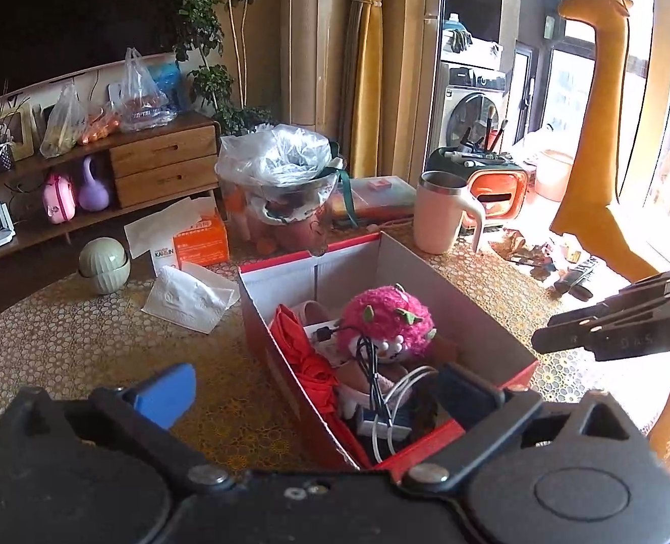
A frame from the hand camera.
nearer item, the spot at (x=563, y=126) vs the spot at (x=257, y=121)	The spot at (x=257, y=121)
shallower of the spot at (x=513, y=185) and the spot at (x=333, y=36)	The spot at (x=513, y=185)
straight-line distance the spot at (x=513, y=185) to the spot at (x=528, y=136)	2.2 meters
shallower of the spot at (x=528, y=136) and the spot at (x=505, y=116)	The spot at (x=505, y=116)
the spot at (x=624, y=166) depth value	0.9 meters
